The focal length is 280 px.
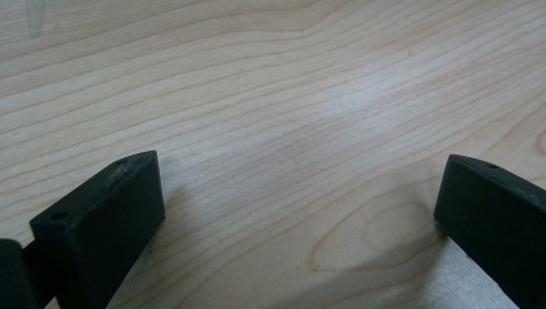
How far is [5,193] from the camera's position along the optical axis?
10.0cm

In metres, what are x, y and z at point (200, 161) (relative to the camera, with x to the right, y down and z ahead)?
(-0.027, 0.003, 0.104)

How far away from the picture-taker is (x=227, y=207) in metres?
0.097

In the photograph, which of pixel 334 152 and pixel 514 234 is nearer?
pixel 514 234

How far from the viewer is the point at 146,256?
9.2cm

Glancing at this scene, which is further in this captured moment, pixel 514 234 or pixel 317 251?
pixel 317 251

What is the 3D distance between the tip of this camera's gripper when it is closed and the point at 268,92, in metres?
0.036

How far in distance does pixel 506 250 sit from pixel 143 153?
9.8 cm

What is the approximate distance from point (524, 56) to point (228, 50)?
0.439 ft

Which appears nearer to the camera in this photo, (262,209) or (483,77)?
(262,209)

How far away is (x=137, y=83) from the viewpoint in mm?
120

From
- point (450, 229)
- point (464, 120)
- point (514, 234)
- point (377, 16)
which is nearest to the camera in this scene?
point (514, 234)

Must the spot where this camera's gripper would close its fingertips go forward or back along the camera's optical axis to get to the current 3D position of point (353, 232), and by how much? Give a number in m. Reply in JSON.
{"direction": "back", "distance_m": 0.019}

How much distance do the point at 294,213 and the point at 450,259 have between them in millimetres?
53

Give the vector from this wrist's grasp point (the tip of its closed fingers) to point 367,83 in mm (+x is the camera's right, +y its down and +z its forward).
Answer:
(31, -38, 6)

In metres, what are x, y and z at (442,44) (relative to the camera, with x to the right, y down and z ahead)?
(0.078, -0.051, 0.129)

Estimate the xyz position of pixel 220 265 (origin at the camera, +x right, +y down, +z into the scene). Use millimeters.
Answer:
(-17, 36, 91)

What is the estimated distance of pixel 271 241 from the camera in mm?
94

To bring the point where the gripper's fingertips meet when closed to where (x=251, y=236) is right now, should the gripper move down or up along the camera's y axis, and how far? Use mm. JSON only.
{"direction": "down", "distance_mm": 20}

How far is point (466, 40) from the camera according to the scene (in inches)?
5.10

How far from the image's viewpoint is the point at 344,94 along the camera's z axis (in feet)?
0.383

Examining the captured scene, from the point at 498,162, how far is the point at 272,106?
0.291 ft

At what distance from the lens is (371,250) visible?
0.304 ft

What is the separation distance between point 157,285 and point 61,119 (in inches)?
3.09

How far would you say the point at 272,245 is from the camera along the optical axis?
0.305ft

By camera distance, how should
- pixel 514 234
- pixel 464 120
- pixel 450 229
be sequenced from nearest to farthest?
1. pixel 514 234
2. pixel 450 229
3. pixel 464 120
